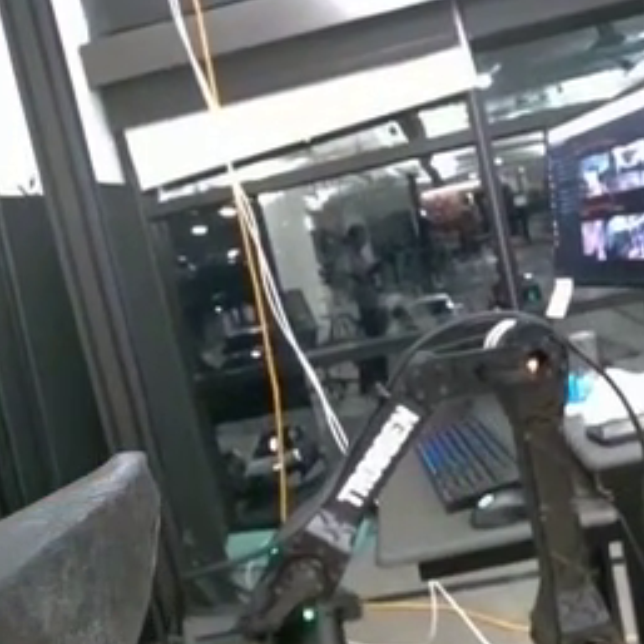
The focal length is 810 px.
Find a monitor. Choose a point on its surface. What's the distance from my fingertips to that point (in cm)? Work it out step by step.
Where the fingertips would meet: pixel (462, 482), depth: about 10.9 cm
Monitor: pixel (637, 176), depth: about 128.2 cm
Ahead = object depth - fingertip depth = 128.2 - 10.9 = 117.3 cm
Right of the fingertips: about 39.2 cm
Down from the fingertips: about -28.6 cm
Total distance = sqrt(ahead^2 + right^2 + down^2) = sqrt(117.3^2 + 39.2^2 + (-28.6)^2) = 126.9 cm
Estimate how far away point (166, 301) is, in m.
3.525
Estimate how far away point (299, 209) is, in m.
3.539
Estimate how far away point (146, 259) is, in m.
3.372
